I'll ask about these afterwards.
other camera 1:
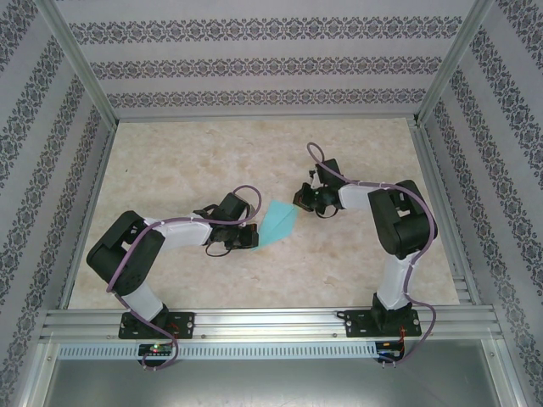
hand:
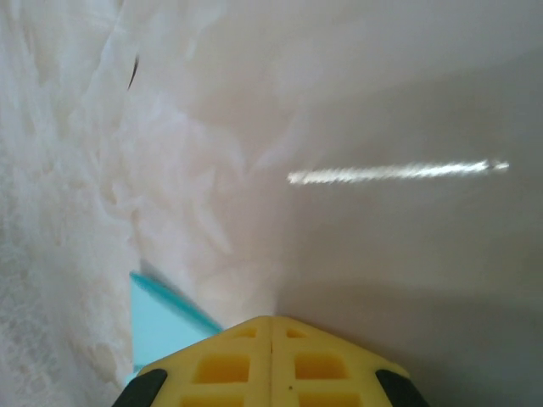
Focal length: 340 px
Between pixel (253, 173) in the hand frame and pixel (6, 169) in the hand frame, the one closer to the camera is pixel (253, 173) in the hand frame.
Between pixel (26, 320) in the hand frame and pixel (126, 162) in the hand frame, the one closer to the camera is pixel (126, 162) in the hand frame.
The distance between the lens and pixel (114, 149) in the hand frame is 13.2 centimeters.
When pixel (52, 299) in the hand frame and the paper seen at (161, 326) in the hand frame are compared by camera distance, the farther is pixel (52, 299) in the hand frame.
